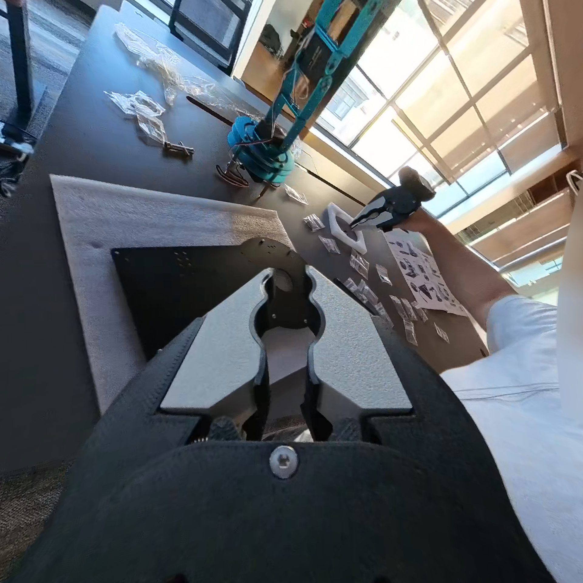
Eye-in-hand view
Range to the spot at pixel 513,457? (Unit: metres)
0.22 metres
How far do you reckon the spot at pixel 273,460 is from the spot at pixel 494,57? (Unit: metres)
5.35 metres
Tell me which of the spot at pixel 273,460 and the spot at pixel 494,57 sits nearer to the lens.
The spot at pixel 273,460
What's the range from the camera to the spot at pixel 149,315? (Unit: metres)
0.23 metres
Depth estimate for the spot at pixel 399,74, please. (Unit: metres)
3.33 metres
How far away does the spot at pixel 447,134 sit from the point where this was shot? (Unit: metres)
4.20 metres
